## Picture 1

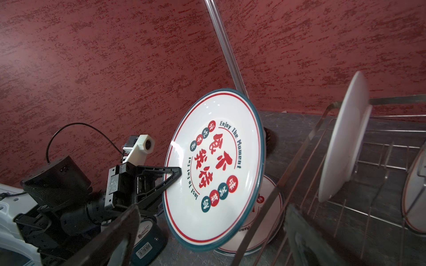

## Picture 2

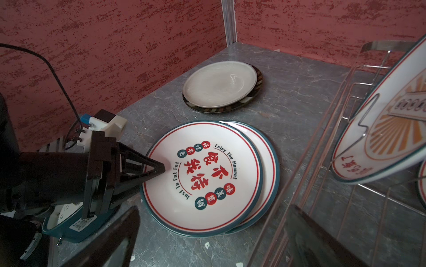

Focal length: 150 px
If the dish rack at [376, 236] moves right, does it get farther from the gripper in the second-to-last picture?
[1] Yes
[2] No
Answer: 1
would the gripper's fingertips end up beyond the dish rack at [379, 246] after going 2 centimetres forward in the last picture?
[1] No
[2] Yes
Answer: 1
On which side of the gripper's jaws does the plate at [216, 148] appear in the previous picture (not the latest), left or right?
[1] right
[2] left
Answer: 1
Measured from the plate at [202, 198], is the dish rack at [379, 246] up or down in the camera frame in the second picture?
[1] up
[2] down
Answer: 2
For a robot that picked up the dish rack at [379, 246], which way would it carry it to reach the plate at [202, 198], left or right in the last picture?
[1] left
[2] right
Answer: 1
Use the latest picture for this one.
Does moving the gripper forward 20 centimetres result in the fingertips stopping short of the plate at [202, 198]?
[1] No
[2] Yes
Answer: 1
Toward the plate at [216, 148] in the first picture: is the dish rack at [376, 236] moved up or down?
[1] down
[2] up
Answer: 2
